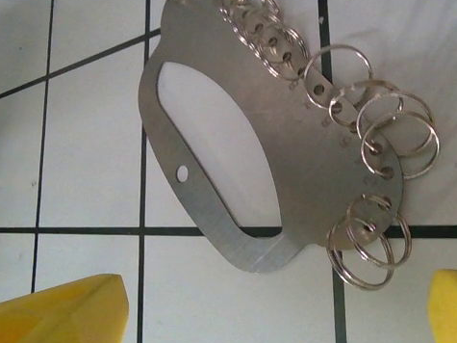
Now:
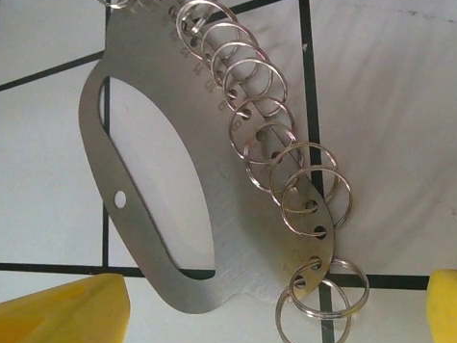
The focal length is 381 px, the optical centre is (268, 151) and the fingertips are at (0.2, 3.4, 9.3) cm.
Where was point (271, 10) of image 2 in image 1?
out of view
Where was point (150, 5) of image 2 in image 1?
out of view
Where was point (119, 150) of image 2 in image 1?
[179, 129]
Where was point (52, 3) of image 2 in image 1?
out of view
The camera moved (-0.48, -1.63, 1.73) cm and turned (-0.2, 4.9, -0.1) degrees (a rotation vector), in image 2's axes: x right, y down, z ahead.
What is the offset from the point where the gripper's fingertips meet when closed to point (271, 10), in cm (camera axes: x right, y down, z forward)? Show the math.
In image 1: out of view, so can't triangulate
Estimated depth ~ 14.0 cm
Right of the camera = (x - centre x) * depth / focal length = (271 - 268) * 14.0 / 381 = 0.1 cm
Down from the camera = (y - centre y) * depth / focal length = (10 - 151) * 14.0 / 381 = -5.2 cm
From the fingertips = (right, down, depth) - fingertips = (0.1, -5.2, 14.0) - (0.2, 3.4, 9.3) = (-0.1, -8.6, 4.7) cm
Between the fingers? no
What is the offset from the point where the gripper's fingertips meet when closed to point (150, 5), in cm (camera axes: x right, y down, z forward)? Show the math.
In image 1: out of view, so can't triangulate
Estimated depth ~ 16.7 cm
Right of the camera = (x - centre x) * depth / focal length = (150 - 268) * 16.7 / 381 = -5.2 cm
Down from the camera = (y - centre y) * depth / focal length = (5 - 151) * 16.7 / 381 = -6.4 cm
From the fingertips = (right, down, depth) - fingertips = (-5.2, -6.4, 16.7) - (0.2, 3.4, 9.3) = (-5.4, -9.8, 7.4) cm
Between the fingers? no
